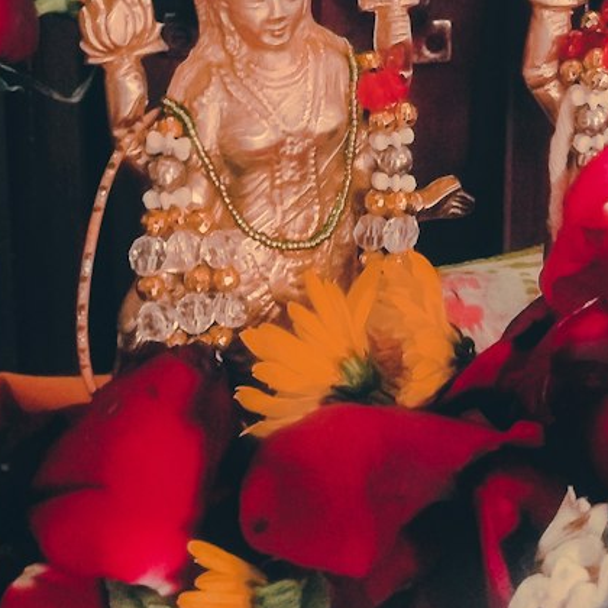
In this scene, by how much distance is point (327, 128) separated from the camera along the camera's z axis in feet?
1.81

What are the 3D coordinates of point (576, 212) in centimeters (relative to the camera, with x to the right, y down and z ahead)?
(10, -3, 54)

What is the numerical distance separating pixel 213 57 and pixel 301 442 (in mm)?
142

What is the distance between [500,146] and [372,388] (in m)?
0.13

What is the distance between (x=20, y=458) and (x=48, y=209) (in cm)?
10

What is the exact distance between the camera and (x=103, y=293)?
59 centimetres

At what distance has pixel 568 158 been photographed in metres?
0.56

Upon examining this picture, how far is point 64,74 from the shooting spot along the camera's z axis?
0.56 meters

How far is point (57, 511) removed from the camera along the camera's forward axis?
0.51 m

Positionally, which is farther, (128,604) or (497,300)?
(497,300)

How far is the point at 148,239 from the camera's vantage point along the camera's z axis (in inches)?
20.8

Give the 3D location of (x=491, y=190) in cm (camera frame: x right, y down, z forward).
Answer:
(8, -5, 62)

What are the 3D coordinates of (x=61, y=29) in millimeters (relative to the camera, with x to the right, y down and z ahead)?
(-89, -101, 553)

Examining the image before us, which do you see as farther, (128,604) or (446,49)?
(446,49)

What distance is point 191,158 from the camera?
0.53 meters

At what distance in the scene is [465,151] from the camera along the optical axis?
0.61 metres

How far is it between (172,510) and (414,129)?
7.4 inches

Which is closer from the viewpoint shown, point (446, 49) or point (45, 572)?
point (45, 572)

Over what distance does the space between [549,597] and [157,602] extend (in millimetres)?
129

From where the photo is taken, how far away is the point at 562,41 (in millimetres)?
553

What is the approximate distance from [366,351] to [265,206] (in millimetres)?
67
